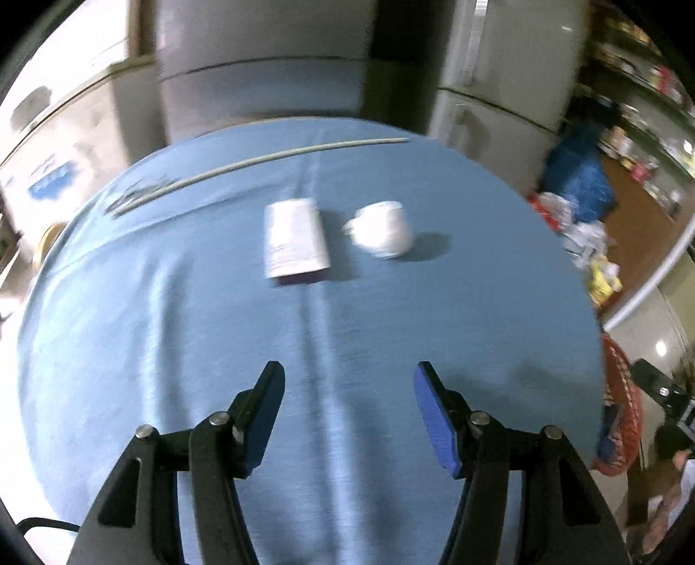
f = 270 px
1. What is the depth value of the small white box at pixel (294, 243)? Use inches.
9.3 in
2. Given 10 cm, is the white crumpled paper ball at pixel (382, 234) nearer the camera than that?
no
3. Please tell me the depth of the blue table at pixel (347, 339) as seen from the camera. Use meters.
0.201 m
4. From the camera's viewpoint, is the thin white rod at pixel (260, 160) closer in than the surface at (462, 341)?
no
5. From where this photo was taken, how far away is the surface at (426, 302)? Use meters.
0.230 m
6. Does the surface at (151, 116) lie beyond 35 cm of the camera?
yes
